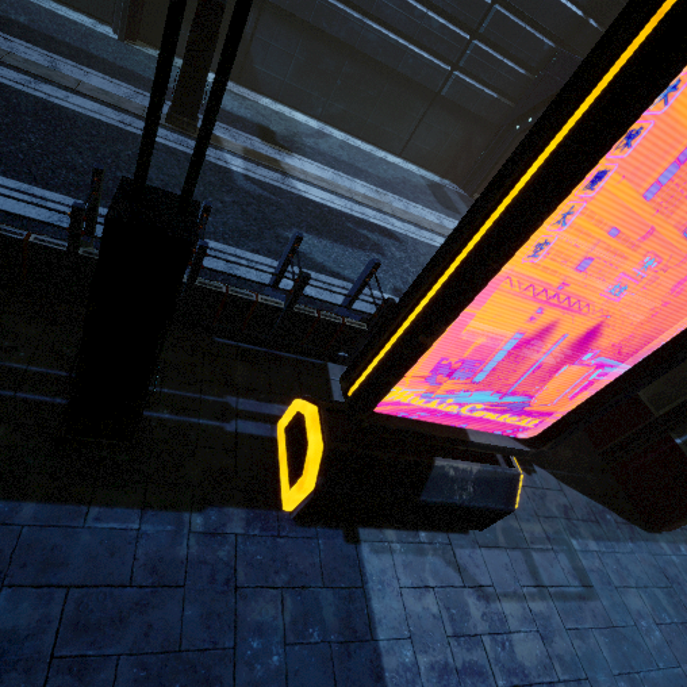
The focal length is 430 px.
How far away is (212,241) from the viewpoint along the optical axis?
6.70 m

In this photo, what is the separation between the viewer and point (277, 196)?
881 centimetres

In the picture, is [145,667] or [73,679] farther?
[145,667]

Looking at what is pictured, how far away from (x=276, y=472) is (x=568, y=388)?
10.0 feet

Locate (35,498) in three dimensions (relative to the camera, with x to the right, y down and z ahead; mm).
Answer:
(-2454, 1222, 3339)

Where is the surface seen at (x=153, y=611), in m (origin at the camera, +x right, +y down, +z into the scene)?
(-1.45, 2.01, 3.28)

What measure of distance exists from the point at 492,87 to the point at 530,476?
42.0 feet

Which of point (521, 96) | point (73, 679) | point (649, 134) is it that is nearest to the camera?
point (73, 679)

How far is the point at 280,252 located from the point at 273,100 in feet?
27.5

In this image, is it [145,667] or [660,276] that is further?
[660,276]

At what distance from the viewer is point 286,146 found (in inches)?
431

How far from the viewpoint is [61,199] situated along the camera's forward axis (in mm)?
5663

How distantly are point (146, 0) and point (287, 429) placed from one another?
1271cm

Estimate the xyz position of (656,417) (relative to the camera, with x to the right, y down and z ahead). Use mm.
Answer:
(4762, 1100, 7083)

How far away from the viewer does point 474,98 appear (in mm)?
14087

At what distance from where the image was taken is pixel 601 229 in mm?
19534

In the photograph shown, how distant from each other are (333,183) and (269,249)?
4.25 m

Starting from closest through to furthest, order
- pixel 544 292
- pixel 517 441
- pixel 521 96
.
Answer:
pixel 517 441 → pixel 544 292 → pixel 521 96

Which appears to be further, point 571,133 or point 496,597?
point 496,597

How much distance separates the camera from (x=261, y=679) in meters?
3.37

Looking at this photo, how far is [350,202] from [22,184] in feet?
22.7

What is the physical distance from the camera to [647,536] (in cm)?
704

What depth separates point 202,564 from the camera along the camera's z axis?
12.0 feet
